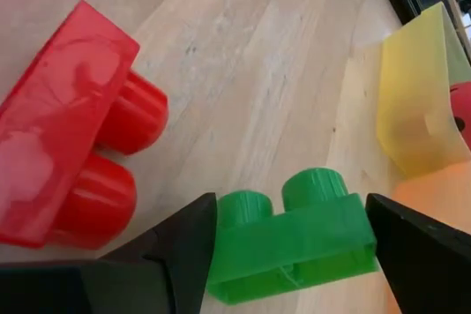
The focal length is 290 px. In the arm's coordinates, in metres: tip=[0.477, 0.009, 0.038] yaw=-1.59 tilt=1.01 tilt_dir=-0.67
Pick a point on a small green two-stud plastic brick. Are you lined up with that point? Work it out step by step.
Small green two-stud plastic brick: at (291, 235)
Spot straight below the gripper: (294, 205)
Offset right in the picture ≈ -0.011 m
Offset up in the picture ≈ -0.012 m
Picture right, in the arm's axes = (cos(yaw), sin(yaw)) = (cos(-1.59), sin(-1.59)) = (-0.019, -1.000)
Picture up, in the arm's axes = (-sin(yaw), cos(yaw)) = (1.000, -0.019)
Move = offset right * picture right + offset up * picture up = -0.011 * (-0.019, -1.000) + (-0.012) * (1.000, -0.019) = (-0.012, 0.011) m
Target = tip + move = (0.477, 0.009) + (-0.012, 0.011) = (0.465, 0.020) m
Distance to move = sqrt((-0.012)^2 + 0.011^2) = 0.016 m
Lined up (within 0.02 m)? 0.016 < 0.02, so yes
